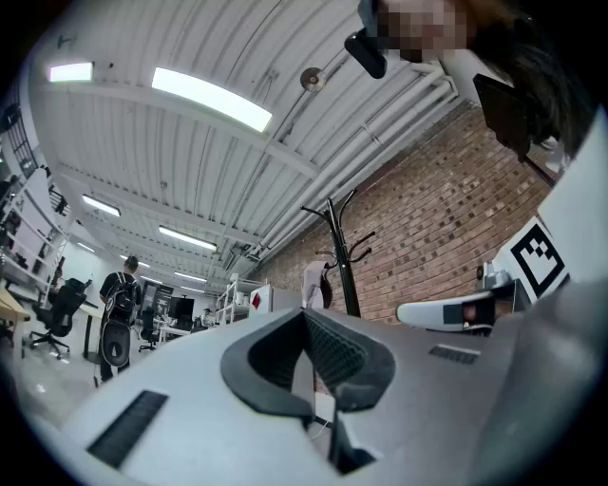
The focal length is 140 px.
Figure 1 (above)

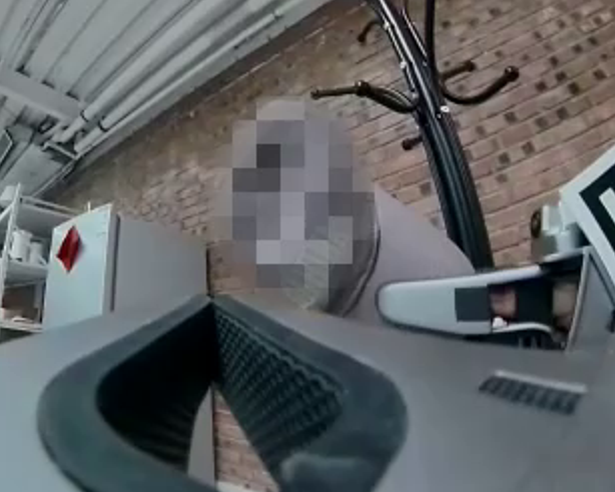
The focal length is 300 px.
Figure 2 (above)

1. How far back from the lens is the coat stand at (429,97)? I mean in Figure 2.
1.3 ft
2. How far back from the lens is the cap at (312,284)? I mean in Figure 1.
1.8 ft
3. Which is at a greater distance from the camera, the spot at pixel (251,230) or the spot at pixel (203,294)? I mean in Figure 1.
The spot at pixel (203,294)
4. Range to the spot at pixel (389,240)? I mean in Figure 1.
3.9 ft
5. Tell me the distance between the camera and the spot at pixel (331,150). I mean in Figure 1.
5.5 ft
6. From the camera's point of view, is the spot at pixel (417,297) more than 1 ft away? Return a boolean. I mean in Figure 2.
False
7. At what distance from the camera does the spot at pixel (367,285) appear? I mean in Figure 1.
4.0 ft
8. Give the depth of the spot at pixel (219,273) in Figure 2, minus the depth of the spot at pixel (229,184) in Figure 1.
-1.9 ft
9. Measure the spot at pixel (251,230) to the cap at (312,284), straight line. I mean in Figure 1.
9.1 ft
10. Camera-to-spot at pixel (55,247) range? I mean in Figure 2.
3.7 ft
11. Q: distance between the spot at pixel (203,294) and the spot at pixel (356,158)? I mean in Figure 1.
17.9 ft
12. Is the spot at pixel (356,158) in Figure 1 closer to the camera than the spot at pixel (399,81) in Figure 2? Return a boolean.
False
